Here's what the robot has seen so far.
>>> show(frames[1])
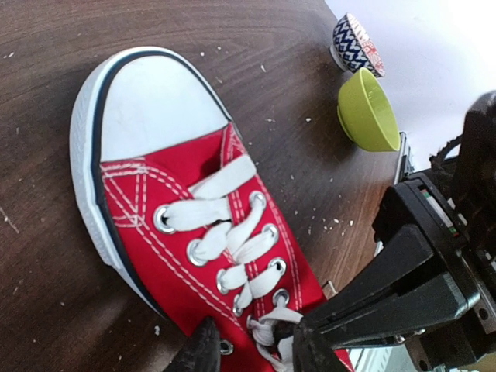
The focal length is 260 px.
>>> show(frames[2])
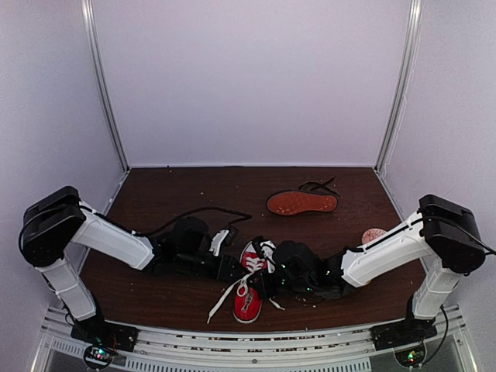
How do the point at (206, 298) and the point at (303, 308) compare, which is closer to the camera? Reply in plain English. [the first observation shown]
The point at (206, 298) sits closer.
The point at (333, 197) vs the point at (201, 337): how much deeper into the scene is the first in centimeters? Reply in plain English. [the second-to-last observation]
It's 17.7 centimetres deeper.
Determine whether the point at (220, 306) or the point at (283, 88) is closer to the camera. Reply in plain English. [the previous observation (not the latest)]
I'd say the point at (220, 306).
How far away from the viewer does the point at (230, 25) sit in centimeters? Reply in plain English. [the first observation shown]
Roughly 20.3 centimetres.
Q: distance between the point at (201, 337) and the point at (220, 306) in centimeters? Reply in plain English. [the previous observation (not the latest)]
That's roughly 1.7 centimetres.
